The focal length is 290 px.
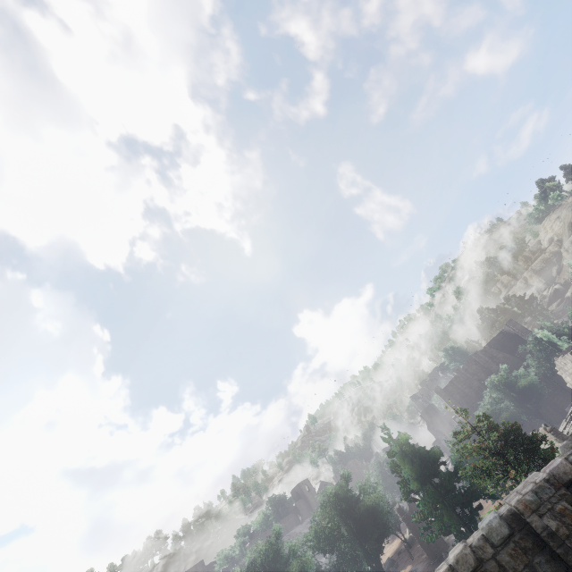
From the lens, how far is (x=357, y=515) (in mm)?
33938

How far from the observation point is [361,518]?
110ft

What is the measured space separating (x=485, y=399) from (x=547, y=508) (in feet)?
145

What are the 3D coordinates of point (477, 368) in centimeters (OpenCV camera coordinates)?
(3373, 1454, 5031)

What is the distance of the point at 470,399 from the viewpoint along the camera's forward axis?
49.1m

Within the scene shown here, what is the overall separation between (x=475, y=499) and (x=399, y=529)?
3817cm

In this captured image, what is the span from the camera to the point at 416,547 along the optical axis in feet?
143

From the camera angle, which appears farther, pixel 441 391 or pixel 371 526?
pixel 441 391

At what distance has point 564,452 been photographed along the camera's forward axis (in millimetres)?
7875

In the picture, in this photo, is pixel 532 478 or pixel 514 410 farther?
pixel 514 410

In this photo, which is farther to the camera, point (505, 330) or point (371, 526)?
point (505, 330)

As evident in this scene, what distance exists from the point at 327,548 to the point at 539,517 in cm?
3584

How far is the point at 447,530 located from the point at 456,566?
1728 cm

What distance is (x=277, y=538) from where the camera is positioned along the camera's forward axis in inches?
1264

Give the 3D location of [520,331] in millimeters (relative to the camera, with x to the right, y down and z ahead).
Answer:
(43835, 8433, 53438)

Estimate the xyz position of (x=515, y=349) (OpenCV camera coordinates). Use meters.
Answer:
(45.51, 12.51, 56.78)

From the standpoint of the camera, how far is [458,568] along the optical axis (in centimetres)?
737

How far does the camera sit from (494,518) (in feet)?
24.7

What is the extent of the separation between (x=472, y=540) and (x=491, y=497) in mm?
15882

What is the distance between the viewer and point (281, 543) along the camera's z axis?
35.8 meters

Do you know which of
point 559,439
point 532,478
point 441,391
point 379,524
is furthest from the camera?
point 441,391

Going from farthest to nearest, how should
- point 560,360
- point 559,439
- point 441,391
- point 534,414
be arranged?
point 441,391 → point 534,414 → point 560,360 → point 559,439

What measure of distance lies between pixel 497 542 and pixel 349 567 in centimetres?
3468
